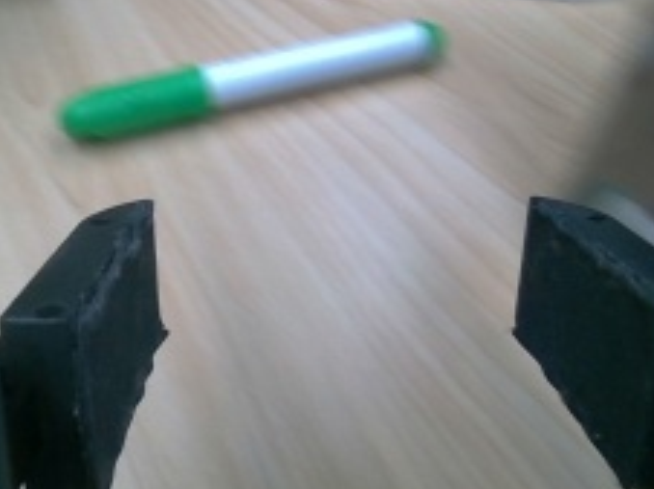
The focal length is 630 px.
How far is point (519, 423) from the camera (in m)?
0.157
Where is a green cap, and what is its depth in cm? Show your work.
Location: (157, 102)
Endpoints: (61, 124), (207, 88)
Span in the image = sqrt((207 - 61)**2 + (124 - 88)**2) = 150 px
Real span ~ 4.6 cm
Distance from the camera = focal length * real span / span in the image = 630 * 4.6 / 150 = 19.3 cm
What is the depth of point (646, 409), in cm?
7.1
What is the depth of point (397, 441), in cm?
15.3
